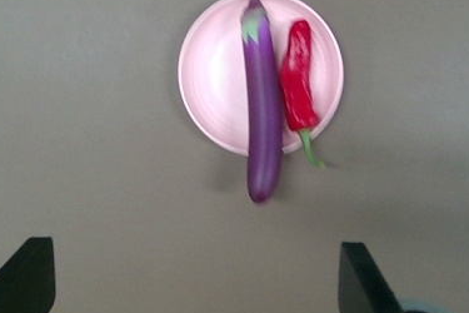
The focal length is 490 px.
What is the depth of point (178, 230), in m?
0.616
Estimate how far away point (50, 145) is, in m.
0.621
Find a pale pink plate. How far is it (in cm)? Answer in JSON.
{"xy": [211, 55], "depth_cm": 60.9}
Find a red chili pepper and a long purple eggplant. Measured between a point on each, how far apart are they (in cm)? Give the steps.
Red chili pepper: pixel (294, 74), depth ≈ 56.7 cm
Long purple eggplant: pixel (264, 90), depth ≈ 55.8 cm
Difference in the image plane ≈ 4.0 cm
Depth difference = 56.7 - 55.8 = 0.9 cm
Total distance = √(difference in the image plane² + depth difference²) = √(4.0² + 0.9²) = 4.1 cm
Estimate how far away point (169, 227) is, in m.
0.616
